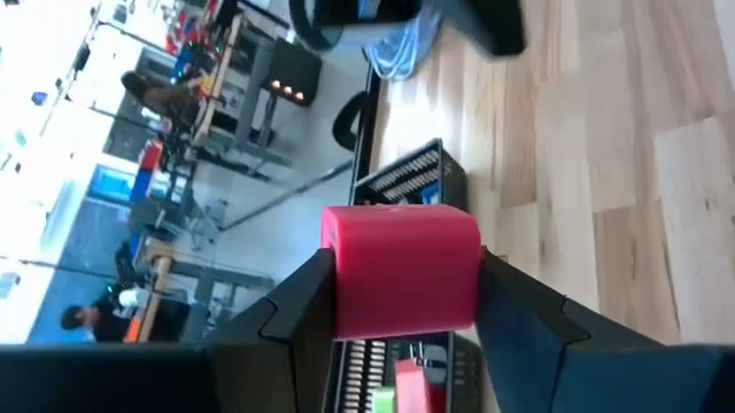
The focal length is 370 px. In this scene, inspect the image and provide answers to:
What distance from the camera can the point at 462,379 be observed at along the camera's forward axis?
0.293m

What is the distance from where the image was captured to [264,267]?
11.270ft

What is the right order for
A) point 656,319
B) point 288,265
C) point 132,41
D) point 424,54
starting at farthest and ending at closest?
point 132,41 → point 288,265 → point 424,54 → point 656,319

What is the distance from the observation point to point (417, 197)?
1.498ft

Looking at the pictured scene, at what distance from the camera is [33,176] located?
9.831 feet

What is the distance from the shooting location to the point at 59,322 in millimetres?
2936

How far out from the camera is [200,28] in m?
3.521

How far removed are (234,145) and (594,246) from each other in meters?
3.513

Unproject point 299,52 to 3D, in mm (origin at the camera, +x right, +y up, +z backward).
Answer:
(-668, 1491, -3512)

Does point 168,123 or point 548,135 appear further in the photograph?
point 168,123

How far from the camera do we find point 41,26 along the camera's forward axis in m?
3.011

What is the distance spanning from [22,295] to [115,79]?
6.307 feet

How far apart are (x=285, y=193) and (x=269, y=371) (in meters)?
3.625

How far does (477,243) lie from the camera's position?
0.304 feet

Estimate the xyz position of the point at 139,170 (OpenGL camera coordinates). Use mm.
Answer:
(-2092, 355, -3355)

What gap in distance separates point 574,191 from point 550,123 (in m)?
0.072

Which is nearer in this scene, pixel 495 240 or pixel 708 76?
pixel 708 76
